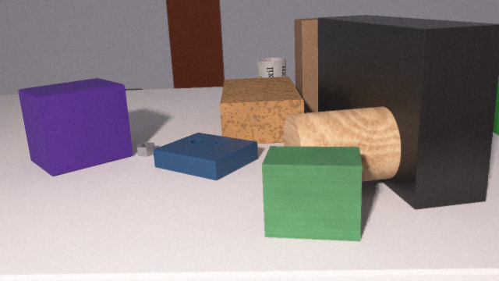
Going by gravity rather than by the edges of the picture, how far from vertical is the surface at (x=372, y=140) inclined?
about 23 degrees
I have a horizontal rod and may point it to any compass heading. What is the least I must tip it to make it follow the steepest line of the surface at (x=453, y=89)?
about 90 degrees
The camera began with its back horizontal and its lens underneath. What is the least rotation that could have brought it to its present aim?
about 73 degrees
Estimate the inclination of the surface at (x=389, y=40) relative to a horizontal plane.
about 90 degrees
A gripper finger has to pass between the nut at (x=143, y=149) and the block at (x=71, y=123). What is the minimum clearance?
about 0.4 centimeters
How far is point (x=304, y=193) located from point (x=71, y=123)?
about 22.4 centimeters
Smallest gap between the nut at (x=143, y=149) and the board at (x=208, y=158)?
about 2.6 centimeters
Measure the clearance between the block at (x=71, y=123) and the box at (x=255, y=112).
about 8.3 centimeters
